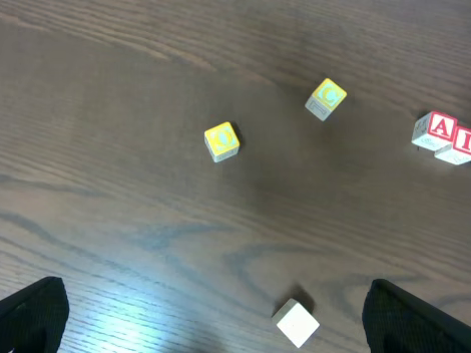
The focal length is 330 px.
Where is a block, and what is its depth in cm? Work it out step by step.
Position in the image: (294, 320)
Endpoints: (284, 333), (306, 311)
Span in pixels = √((306 − 284)² + (333 − 311)²) = 31 px
Actual span ≈ 3.0 cm
Depth = focal length × actual span / span in pixels = 330 × 3.0 / 31 = 31.9 cm
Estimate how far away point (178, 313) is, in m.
0.339
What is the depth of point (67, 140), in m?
0.377
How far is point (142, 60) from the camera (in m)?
0.400
